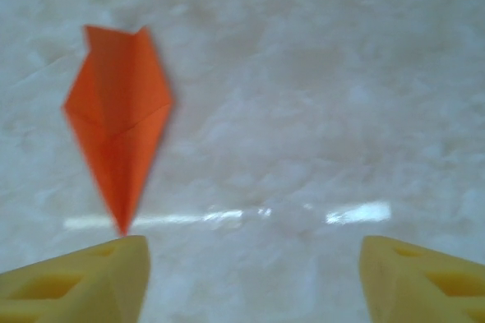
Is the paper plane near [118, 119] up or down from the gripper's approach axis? down
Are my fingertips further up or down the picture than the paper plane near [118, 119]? down
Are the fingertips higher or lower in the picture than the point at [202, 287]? higher
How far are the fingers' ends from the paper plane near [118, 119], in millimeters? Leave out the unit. 253
